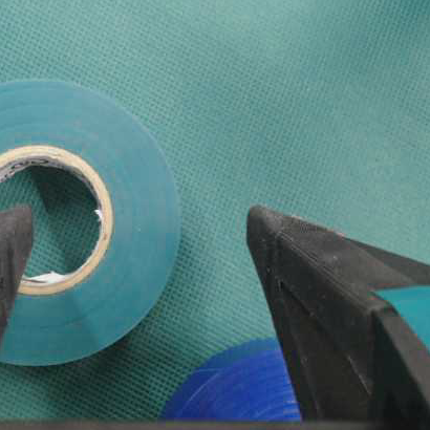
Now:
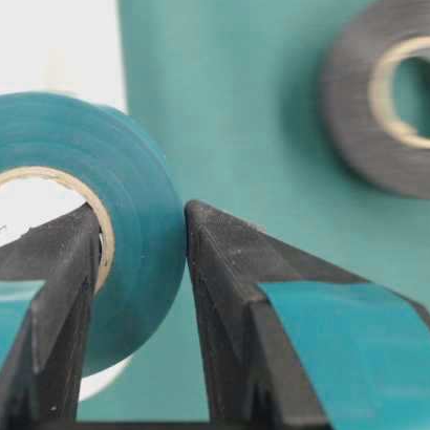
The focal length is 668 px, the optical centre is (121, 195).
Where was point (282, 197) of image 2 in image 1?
out of view
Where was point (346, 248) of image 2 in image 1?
out of view
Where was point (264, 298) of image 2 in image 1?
on the gripper
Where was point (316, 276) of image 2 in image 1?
on the gripper
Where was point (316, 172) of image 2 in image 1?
out of view
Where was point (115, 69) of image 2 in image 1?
out of view
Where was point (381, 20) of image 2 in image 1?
out of view
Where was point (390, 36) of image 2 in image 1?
out of view
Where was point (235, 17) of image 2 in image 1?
out of view
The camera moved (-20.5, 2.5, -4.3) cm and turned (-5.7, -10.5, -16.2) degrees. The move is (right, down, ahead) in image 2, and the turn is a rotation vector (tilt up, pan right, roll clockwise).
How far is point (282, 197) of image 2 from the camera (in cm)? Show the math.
In image 1: out of view, so can't triangulate
Estimated depth ≈ 23.7 cm
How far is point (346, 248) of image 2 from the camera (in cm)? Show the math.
In image 1: out of view, so can't triangulate
Estimated depth ≈ 23.5 cm
